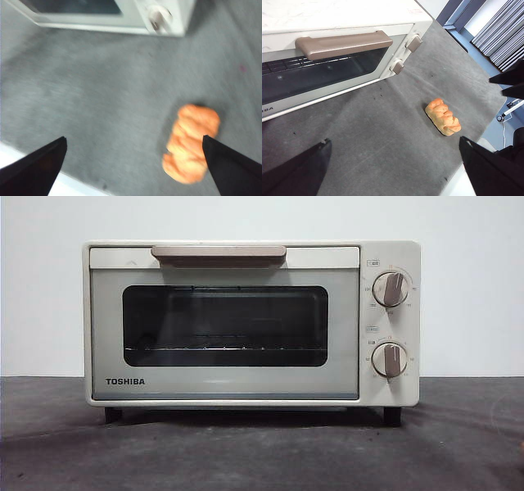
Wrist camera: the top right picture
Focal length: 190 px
Please estimate the fingertips' distance from the bread at (443, 116).
about 0.381 m
The gripper should point straight at the beige bar handle at (344, 44). How far must it move in each in-plane direction?
0.063 m left; 0.054 m up
how far do I still have to push forward to be even with the beige bar handle at (344, 44)
about 0.129 m
